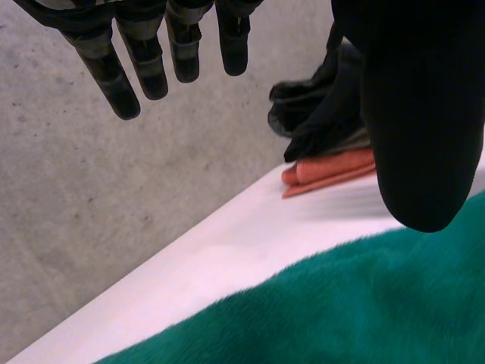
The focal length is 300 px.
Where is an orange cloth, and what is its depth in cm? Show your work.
Location: (312, 174)
Edges: (322, 156), (330, 185)
Size in the image = √((330 - 322)² + (185 - 156)²) = 30 px
Physical size ≈ 4.8 cm
Distance from the camera = focal length · physical size / size in the image = 300 · 4.8 / 30 = 48.0 cm
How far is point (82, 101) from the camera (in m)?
0.602
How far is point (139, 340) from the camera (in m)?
0.324
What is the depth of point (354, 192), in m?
0.422
